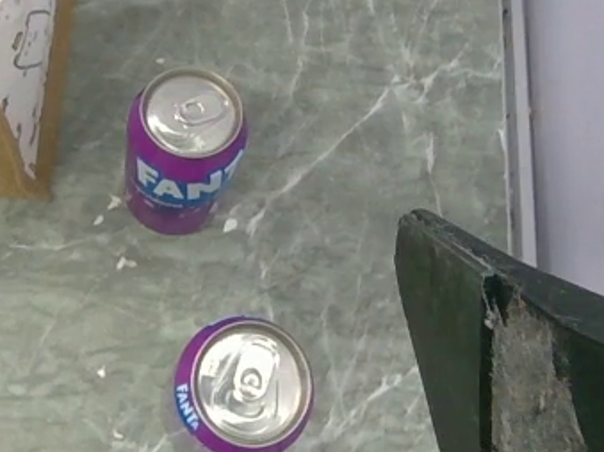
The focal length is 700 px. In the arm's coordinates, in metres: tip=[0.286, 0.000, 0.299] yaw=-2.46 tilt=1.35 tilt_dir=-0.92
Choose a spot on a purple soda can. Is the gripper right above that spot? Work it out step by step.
Purple soda can: at (187, 129)
Going straight down, the gripper lands at: (146, 387)
Gap right in the image ~ 0.012 m
Gap up in the image ~ 0.115 m
Image right, in the arm's axes = (cos(yaw), sin(yaw)) = (cos(-2.46), sin(-2.46)) = (-0.777, -0.630)
Image up, in the arm's axes = (-sin(yaw), cos(yaw)) = (0.630, -0.777)
Move = gap right * image right + gap up * image up = 0.012 * (-0.777, -0.630) + 0.115 * (0.630, -0.777) = (0.063, -0.097) m
Goal = tip + move = (0.286, 0.000) + (0.063, -0.097) = (0.349, -0.097) m
Length of the move = sqrt(0.063**2 + (-0.097)**2) = 0.116 m
Lined up (within 0.02 m)? 0.116 >= 0.02, so no
